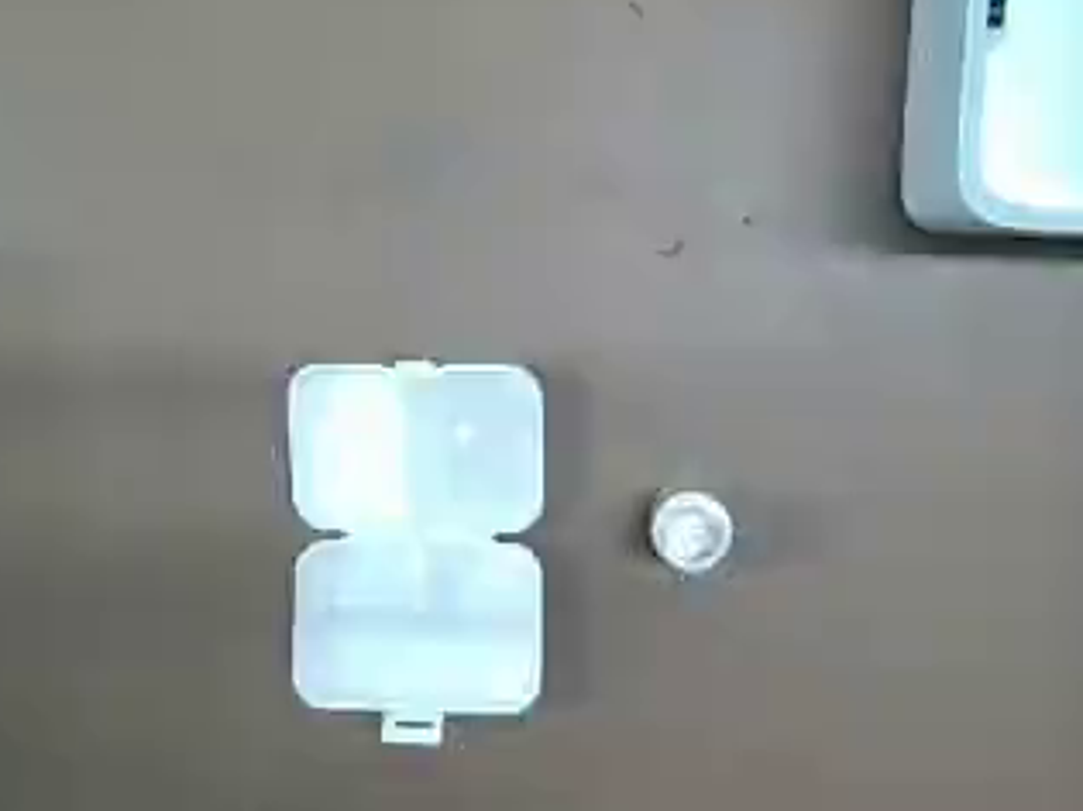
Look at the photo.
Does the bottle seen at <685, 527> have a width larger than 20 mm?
Yes

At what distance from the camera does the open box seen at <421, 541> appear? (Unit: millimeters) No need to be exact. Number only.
587

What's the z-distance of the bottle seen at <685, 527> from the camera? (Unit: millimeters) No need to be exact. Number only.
552

